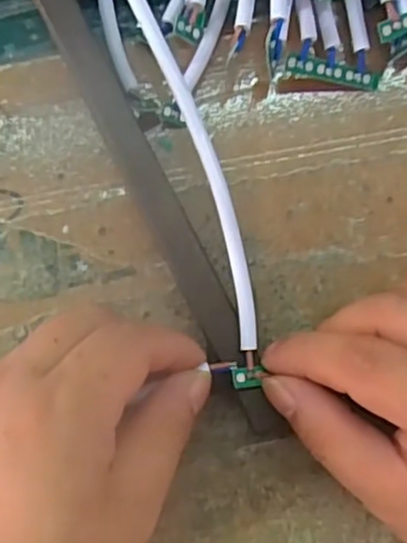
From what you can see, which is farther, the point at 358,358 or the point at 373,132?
the point at 373,132

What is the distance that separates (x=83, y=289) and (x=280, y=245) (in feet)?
0.279

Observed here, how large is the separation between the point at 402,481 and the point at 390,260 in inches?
3.83

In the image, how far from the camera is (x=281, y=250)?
282 millimetres

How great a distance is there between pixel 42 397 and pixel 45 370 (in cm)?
1.4

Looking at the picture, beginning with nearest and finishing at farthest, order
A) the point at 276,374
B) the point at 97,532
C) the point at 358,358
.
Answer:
the point at 97,532
the point at 358,358
the point at 276,374

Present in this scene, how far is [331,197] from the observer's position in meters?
0.284

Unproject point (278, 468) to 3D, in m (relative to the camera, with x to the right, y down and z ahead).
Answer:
(0.032, 0.083, 0.274)

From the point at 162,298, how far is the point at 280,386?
6.6 cm

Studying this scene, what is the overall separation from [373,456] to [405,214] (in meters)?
0.107

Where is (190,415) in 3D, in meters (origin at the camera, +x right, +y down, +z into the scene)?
(-0.005, 0.052, 0.236)

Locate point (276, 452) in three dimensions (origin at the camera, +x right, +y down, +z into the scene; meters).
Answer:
(0.031, 0.076, 0.275)

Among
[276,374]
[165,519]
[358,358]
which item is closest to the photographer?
[358,358]

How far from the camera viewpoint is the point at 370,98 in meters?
0.287

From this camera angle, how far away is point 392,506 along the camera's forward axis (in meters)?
0.227

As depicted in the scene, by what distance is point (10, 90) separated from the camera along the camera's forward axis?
0.284 meters

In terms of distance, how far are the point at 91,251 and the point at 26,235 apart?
2.9 centimetres

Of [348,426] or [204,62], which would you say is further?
[204,62]

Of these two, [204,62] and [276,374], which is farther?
[204,62]

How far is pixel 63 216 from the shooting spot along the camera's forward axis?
11.06 inches

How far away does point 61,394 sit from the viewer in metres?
0.196

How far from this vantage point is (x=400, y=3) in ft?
0.872

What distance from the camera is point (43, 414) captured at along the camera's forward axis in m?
0.191
